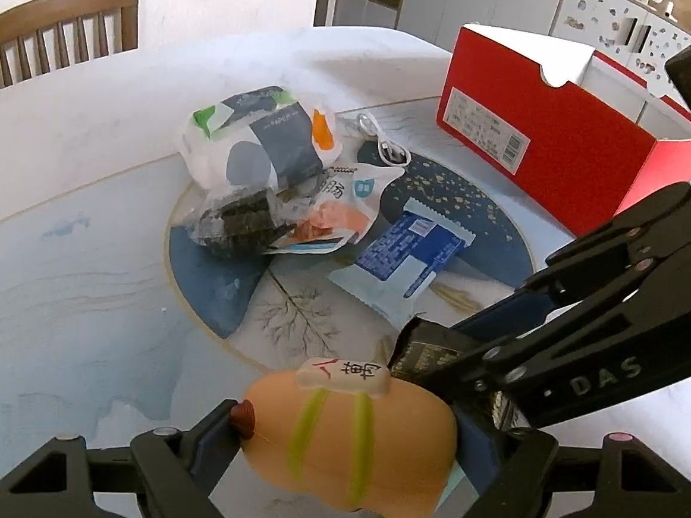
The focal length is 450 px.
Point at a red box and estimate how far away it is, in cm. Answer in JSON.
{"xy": [564, 121], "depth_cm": 30.0}
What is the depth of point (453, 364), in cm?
16.9
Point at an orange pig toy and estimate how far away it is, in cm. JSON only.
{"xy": [353, 435], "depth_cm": 12.0}
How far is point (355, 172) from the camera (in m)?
0.29
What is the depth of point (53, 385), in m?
0.18
